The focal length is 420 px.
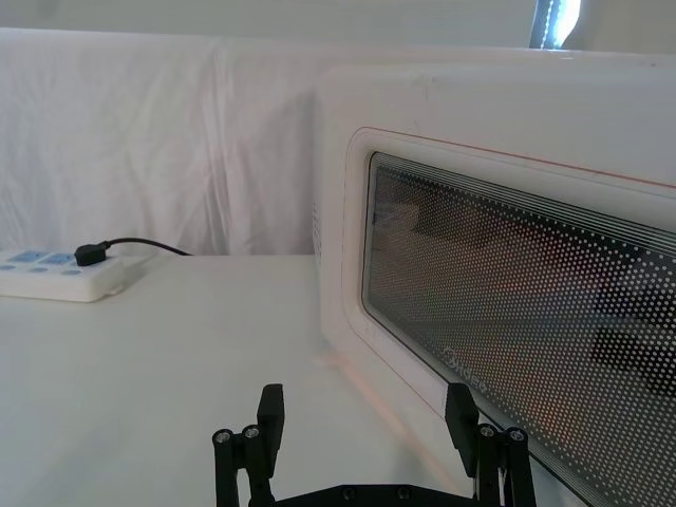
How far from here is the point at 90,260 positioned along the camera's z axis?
0.503 metres

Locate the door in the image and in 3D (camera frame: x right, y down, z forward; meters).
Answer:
(486, 306), at (0.075, 0.028, 0.217)

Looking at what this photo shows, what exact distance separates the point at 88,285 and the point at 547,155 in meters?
0.486

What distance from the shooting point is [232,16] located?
75.8 centimetres

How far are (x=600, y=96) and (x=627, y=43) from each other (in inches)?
37.98

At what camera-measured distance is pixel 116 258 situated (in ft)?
1.730

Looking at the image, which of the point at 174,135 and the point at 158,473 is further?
the point at 174,135

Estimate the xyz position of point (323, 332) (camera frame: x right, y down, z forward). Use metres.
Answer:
(-0.017, 0.074, 0.393)

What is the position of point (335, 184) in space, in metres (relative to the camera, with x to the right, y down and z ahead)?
(-0.005, -0.054, 0.330)

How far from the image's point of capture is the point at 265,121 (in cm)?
61.9

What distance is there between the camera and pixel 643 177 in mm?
136

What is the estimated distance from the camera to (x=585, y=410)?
0.569ft

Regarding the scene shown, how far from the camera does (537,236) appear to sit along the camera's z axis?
183 mm

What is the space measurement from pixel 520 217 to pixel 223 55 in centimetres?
53.3

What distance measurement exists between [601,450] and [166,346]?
35.9 centimetres

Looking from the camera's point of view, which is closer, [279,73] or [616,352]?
[616,352]

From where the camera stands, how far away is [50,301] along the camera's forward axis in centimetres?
47.8

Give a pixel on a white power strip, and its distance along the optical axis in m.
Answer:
(63, 277), 0.474 m

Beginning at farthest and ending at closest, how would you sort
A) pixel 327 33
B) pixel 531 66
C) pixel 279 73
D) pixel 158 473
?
pixel 327 33, pixel 279 73, pixel 158 473, pixel 531 66
